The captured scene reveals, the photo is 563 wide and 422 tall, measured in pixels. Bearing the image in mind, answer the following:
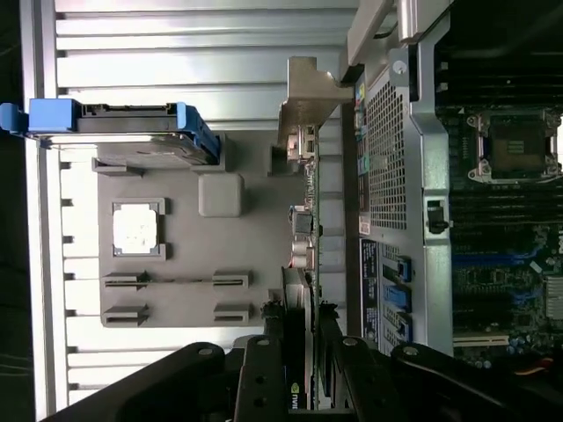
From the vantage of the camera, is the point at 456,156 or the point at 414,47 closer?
the point at 414,47

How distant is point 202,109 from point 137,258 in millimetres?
171

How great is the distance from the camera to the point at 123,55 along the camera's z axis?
37.3cm

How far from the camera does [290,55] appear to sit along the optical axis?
1.223ft

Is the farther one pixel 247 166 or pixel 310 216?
pixel 247 166

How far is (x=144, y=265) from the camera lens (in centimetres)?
36.5

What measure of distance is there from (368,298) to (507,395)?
285 millimetres

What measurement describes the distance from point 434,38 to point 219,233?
0.844ft

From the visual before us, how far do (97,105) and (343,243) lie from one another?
262 mm

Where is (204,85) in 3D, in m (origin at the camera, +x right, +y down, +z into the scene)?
(-0.082, -0.140, 0.373)

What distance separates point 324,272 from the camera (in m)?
0.376

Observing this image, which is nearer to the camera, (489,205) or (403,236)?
(403,236)

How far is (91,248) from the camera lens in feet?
1.225

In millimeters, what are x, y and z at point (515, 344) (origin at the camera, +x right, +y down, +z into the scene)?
(243, 133, 354)

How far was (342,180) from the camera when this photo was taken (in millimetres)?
373

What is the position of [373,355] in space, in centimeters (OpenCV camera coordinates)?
(2.8, 4.2, 10.3)

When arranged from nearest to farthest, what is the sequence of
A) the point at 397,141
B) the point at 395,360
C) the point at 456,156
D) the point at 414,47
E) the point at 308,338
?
the point at 395,360 → the point at 308,338 → the point at 414,47 → the point at 397,141 → the point at 456,156

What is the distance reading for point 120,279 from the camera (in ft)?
1.121

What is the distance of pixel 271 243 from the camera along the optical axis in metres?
0.370

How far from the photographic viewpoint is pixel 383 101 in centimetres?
27.3

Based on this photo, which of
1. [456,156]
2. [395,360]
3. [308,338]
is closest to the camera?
[395,360]

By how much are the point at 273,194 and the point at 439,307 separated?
207 mm

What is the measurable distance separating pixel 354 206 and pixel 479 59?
0.202 metres
